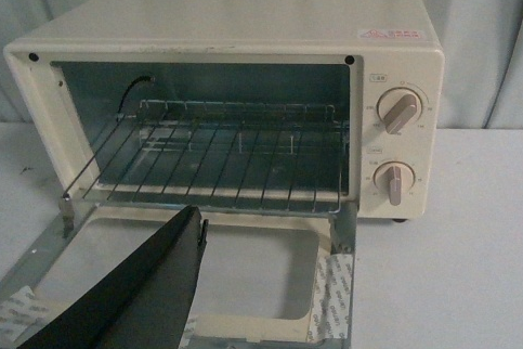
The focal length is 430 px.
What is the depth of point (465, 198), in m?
0.484
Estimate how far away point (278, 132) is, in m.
0.511
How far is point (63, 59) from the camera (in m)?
0.348
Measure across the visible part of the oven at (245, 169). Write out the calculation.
Physical size ≈ 35.5 cm
Opposite edges: (46, 151), (426, 186)
Size in pixels = √((426 − 46)² + (186 − 151)²) = 382 px
